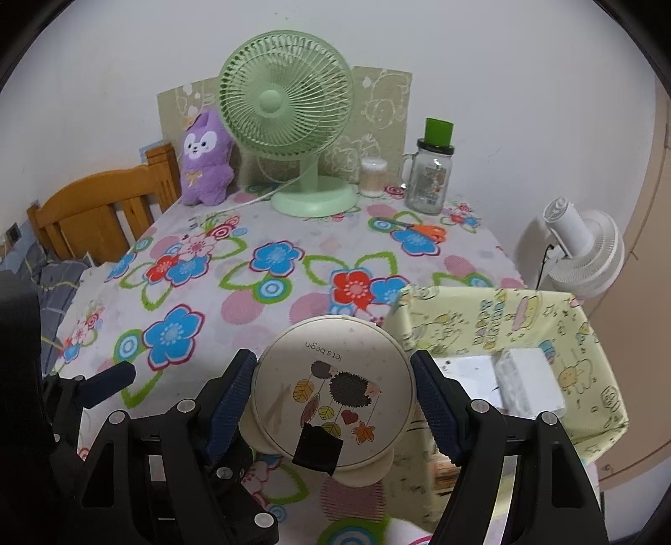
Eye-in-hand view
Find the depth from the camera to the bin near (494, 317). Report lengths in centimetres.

Maybe 18.8 centimetres.

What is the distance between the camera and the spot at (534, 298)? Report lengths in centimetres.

That's 17.7 centimetres.

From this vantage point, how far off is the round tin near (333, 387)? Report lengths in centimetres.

Roughly 10.5 centimetres from the viewpoint.

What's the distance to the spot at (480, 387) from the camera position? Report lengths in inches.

It's roughly 8.2 inches from the lens.

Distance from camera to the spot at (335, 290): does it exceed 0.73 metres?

No

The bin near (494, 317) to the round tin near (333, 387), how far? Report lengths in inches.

roughly 6.3 inches

